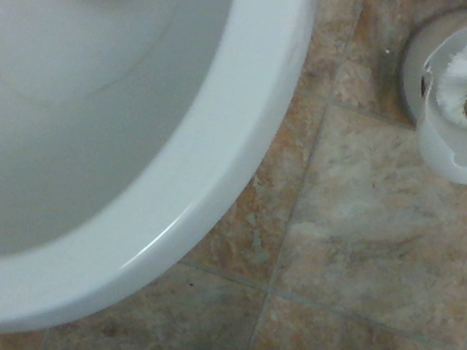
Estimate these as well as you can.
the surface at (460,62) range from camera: 78.4 cm
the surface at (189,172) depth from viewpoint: 51.3 cm
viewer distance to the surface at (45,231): 55.9 cm
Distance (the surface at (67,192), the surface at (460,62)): 37.1 cm
